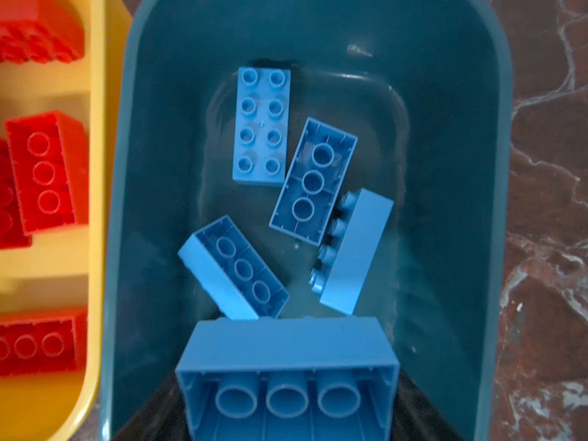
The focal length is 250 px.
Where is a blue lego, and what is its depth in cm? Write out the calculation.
Position in the image: (233, 274)
Endpoints: (209, 295), (259, 255)
Size in pixels = √((259 - 209)² + (295 - 255)²) = 64 px
Real size ≈ 3.6 cm
Distance from the camera = focal length × real size / size in pixels = 250 × 3.6 / 64 = 14.1 cm
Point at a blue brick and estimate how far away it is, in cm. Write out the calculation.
Position in the image: (326, 146)
Endpoints: (288, 172), (339, 191)
Size in pixels = √((339 - 288)² + (191 - 172)²) = 54 px
Real size ≈ 3.2 cm
Distance from the camera = focal length × real size / size in pixels = 250 × 3.2 / 54 = 14.8 cm
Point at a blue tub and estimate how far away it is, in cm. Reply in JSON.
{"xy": [402, 69], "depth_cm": 14.9}
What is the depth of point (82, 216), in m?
0.15
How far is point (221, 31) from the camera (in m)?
0.13
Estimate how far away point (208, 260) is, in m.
0.13
